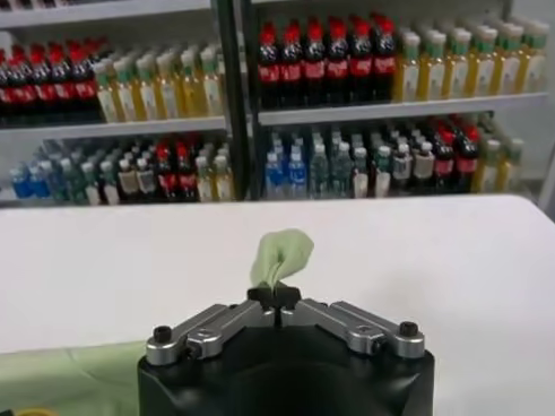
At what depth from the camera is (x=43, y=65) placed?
47.27 inches

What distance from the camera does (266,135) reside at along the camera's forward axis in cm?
133.8

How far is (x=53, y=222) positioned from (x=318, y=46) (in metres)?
0.920

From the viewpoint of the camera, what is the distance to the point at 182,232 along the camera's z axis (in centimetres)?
49.3

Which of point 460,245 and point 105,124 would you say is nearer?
point 460,245

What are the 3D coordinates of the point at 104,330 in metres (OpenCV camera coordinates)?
(-0.168, 0.119, 0.354)

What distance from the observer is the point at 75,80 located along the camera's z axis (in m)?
1.212

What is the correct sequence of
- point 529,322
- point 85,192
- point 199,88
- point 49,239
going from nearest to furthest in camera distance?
point 529,322 → point 49,239 → point 199,88 → point 85,192

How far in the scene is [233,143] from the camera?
118.1 centimetres

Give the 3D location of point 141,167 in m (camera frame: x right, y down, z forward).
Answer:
(-0.489, -0.144, 1.330)

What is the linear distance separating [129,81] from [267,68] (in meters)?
0.459

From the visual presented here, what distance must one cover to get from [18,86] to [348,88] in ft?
3.600

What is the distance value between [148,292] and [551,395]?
36.3cm

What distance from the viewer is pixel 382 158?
1.268 metres

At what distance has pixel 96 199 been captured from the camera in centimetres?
139.6

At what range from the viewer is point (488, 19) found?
1371mm

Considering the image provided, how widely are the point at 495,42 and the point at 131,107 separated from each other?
115.2 centimetres

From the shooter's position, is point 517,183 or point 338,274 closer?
point 338,274

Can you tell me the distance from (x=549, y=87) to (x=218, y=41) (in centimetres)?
99.4

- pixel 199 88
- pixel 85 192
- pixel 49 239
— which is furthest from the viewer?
pixel 85 192

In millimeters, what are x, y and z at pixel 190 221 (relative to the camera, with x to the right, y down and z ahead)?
(-121, 18, 513)

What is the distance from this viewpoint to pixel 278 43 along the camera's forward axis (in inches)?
45.77

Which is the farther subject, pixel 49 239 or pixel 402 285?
pixel 49 239
